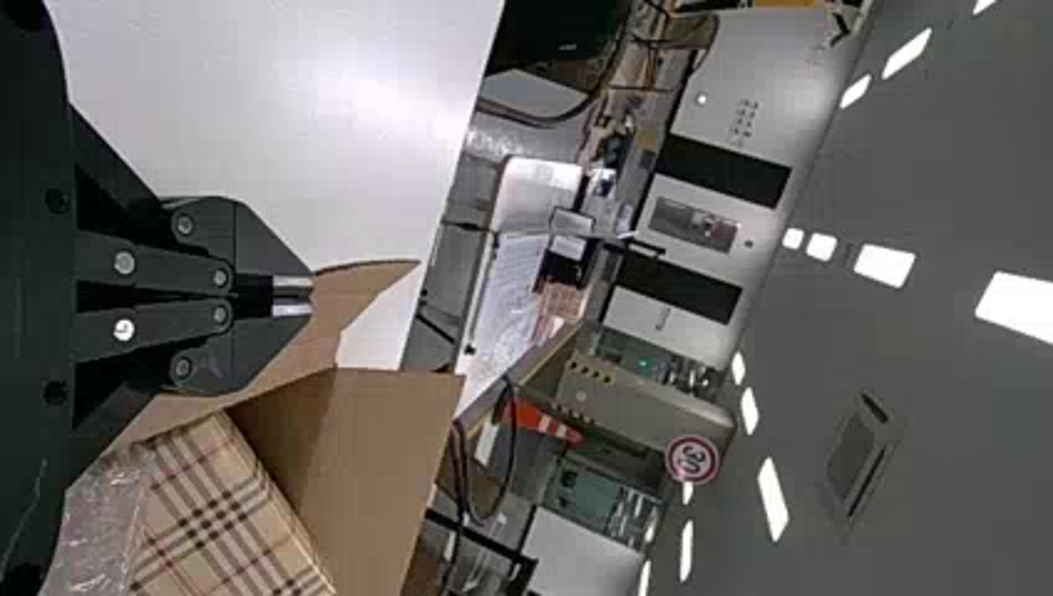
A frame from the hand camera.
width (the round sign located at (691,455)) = 0.44 meters
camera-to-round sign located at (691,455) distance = 4.69 meters
